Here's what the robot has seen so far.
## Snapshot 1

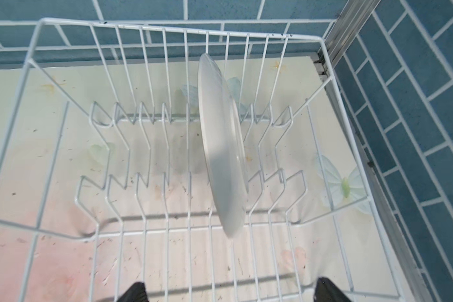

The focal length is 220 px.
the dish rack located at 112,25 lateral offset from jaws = 125 millimeters left
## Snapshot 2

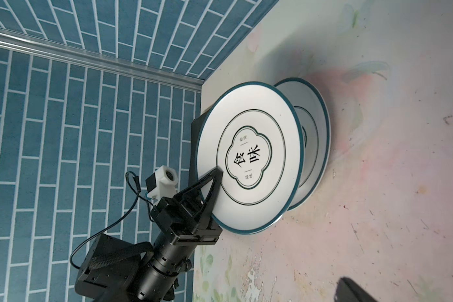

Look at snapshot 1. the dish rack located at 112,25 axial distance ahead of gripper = 225 millimeters
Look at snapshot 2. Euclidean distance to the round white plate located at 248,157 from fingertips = 194 millimeters
